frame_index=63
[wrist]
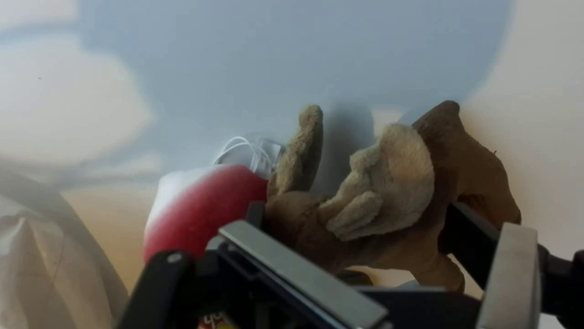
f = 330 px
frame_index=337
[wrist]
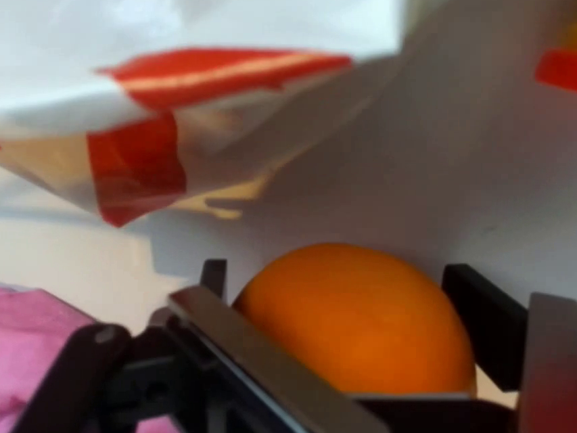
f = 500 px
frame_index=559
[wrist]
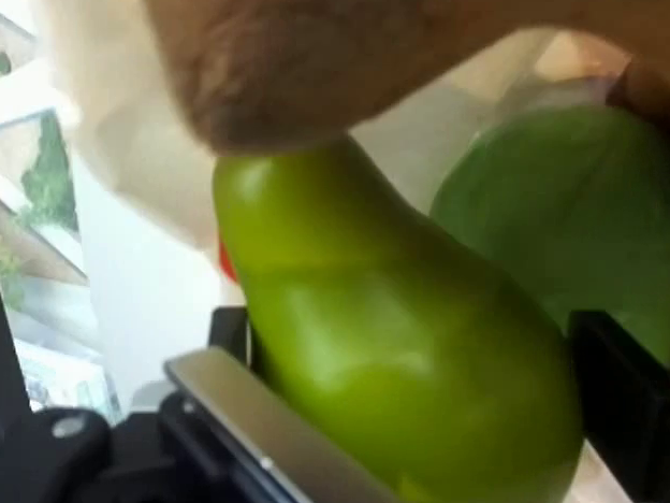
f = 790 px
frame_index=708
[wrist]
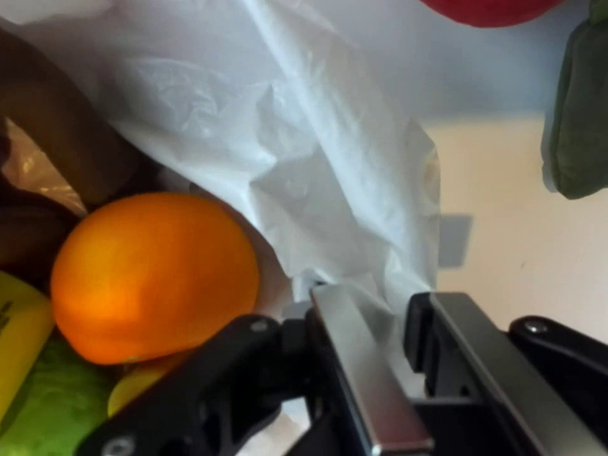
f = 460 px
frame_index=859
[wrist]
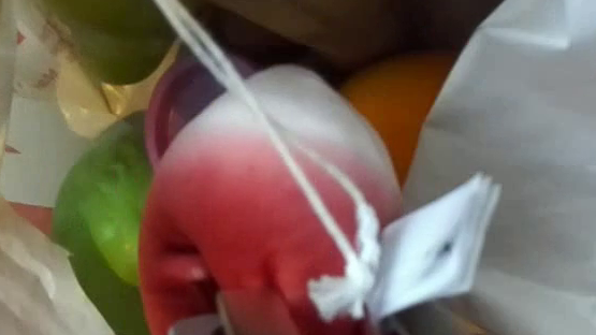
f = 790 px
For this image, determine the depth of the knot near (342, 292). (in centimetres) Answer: Around 12.2 cm
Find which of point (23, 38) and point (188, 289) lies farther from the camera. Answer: Point (23, 38)
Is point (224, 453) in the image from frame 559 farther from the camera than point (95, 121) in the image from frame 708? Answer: No
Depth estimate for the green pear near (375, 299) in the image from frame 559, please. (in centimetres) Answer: Around 13.4 cm
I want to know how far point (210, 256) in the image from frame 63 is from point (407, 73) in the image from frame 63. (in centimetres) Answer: Around 17.3 cm
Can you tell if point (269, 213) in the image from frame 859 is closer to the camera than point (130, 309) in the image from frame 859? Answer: Yes
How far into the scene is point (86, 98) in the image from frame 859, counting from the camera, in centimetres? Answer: Around 28.7 cm
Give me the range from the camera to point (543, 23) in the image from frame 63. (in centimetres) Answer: Around 22.2 cm
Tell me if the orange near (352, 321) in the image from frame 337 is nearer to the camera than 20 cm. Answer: Yes
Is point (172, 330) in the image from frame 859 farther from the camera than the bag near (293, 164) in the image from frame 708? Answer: No
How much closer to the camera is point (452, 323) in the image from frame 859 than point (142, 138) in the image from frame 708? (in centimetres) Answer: 3.7 cm
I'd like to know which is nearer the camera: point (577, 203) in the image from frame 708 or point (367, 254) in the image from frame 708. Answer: Point (367, 254) in the image from frame 708
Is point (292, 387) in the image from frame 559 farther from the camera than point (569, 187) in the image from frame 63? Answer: No
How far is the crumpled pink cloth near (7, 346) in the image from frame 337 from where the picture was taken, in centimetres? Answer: Around 21.1 cm
